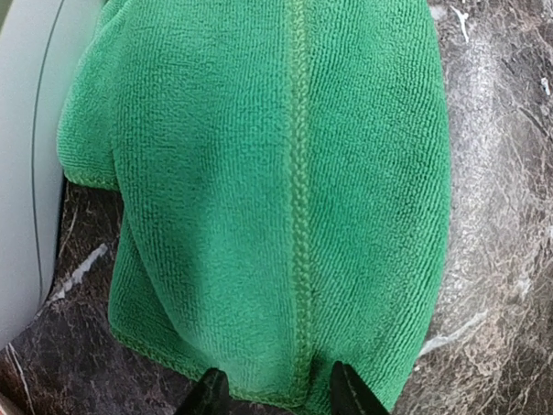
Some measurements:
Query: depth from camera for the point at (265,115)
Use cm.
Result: That's 8.8 centimeters.
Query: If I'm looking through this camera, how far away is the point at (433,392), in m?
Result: 0.104 meters, roughly.
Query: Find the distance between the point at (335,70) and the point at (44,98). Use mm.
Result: Around 108 millimeters, point to point.
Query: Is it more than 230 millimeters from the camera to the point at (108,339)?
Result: No
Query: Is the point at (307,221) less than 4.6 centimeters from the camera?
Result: No
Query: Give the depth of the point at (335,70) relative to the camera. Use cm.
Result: The camera is 8.9 centimeters from the point at (335,70).
